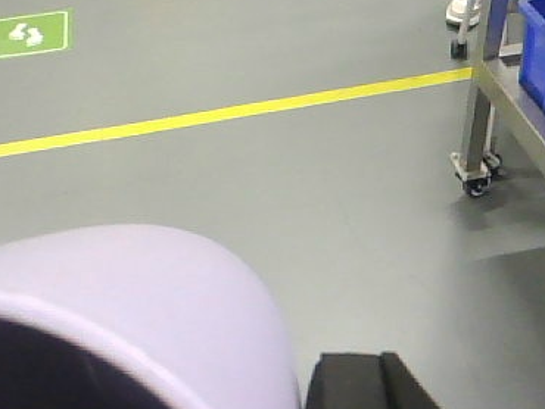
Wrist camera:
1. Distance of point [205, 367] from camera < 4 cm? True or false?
False.
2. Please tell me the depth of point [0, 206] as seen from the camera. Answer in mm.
1834 mm.
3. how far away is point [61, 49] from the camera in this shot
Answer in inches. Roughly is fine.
94 in.
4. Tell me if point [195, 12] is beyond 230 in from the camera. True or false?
False.
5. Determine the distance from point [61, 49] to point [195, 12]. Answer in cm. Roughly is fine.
47 cm.
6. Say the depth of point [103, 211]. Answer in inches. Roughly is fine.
71 in.
